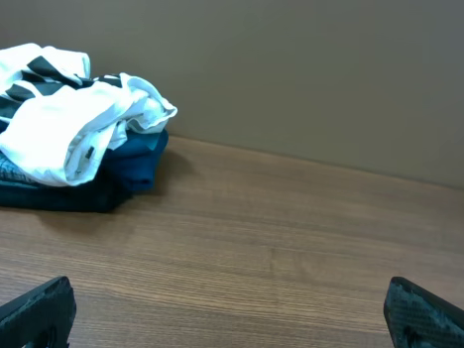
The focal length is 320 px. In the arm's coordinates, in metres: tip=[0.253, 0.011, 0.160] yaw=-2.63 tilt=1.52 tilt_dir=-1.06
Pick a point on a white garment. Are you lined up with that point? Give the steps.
White garment: at (71, 122)
Spot straight below the gripper: below the image
Offset right in the image: about -0.157 m
Offset up in the image: about 0.250 m
Image right, in the arm's axes = (cos(yaw), sin(yaw)) = (cos(-2.63), sin(-2.63)) = (-0.872, -0.490)
Image up, in the arm's axes = (-sin(yaw), cos(yaw)) = (0.490, -0.872)
Move = offset right * image right + offset up * image up = -0.157 * (-0.872, -0.490) + 0.250 * (0.490, -0.872) = (0.259, -0.141) m
Goal = tip + move = (0.253, 0.011) + (0.259, -0.141) = (0.512, -0.130) m
Distance to move = sqrt(0.259^2 + (-0.141)^2) = 0.295 m
Lined up (within 0.02 m)? 0.295 >= 0.02, so no
